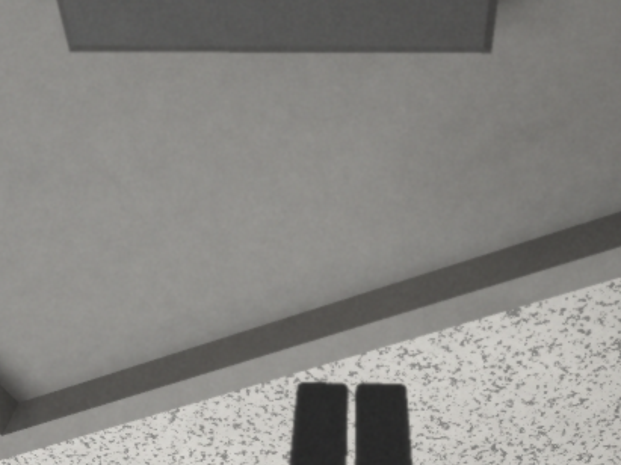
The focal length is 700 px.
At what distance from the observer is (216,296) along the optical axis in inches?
5.33

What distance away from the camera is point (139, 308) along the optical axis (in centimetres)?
13.8

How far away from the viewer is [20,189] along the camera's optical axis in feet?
0.406

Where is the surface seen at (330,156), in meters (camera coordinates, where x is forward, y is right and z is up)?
(0.116, 0.003, 0.013)

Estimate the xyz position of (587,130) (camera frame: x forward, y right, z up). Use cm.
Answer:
(11.0, 4.4, 1.6)

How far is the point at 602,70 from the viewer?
10.4 centimetres

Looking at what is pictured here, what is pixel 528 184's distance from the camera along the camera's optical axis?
117 millimetres

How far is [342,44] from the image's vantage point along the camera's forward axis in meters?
0.089

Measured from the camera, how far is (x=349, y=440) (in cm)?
16.3

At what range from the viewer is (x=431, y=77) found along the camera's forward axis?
0.107 m
